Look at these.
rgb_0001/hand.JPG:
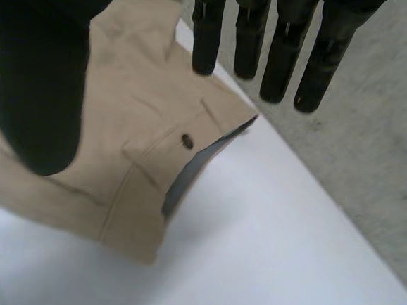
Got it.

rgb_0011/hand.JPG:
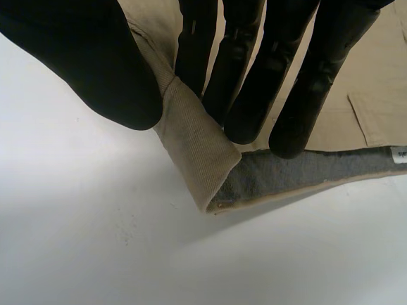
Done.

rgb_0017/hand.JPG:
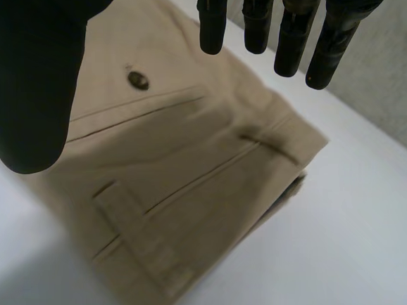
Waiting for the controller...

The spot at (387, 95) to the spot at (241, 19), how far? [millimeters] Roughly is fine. 351mm
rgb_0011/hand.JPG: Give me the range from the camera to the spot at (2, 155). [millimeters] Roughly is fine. 217mm
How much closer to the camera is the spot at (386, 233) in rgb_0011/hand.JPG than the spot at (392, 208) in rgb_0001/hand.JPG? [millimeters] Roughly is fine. 258mm
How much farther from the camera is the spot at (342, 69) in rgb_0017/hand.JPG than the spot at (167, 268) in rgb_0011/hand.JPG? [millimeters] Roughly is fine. 360mm
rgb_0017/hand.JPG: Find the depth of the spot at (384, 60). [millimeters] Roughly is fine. 528mm
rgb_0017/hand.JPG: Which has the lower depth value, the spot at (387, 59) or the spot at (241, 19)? the spot at (387, 59)
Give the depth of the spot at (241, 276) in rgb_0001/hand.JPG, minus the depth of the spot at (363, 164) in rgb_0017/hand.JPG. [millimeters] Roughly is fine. -108mm
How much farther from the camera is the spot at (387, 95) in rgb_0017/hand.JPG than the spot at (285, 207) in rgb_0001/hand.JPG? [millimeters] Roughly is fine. 93mm
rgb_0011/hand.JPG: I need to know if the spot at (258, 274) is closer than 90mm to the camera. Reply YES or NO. NO
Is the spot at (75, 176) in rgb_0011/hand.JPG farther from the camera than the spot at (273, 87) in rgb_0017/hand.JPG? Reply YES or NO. NO
